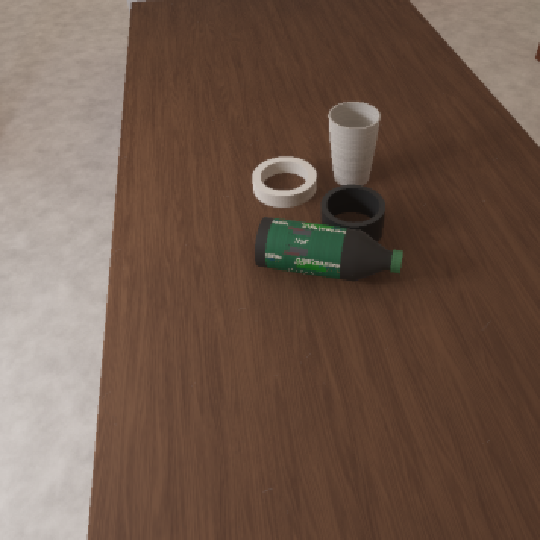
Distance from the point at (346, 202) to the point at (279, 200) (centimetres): 10.3
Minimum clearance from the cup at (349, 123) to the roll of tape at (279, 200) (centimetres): 3.0
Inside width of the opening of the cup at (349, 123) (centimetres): 7.4
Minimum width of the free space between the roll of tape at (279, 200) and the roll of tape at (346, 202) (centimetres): 4.7
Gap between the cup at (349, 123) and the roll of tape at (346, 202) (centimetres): 4.7
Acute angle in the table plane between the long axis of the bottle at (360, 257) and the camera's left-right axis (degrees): 15
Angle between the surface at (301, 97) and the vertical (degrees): 90
